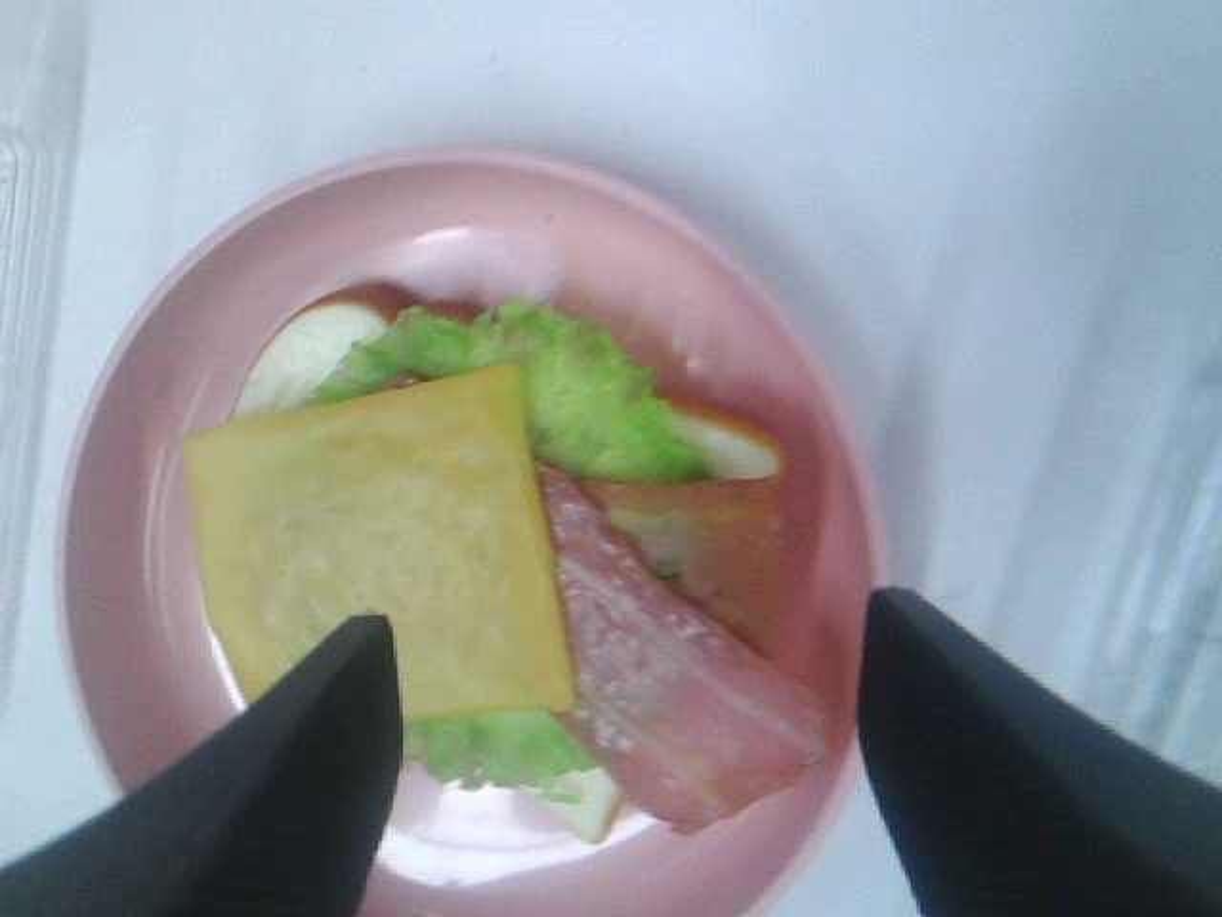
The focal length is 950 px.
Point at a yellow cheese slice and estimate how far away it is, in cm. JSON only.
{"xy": [392, 505], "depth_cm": 22.6}
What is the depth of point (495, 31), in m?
0.248
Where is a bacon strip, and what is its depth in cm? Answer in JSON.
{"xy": [701, 730], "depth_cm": 22.1}
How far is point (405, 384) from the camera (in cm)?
22.9
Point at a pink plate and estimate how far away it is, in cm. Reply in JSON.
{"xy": [461, 224], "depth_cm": 24.4}
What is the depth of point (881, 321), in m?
0.241
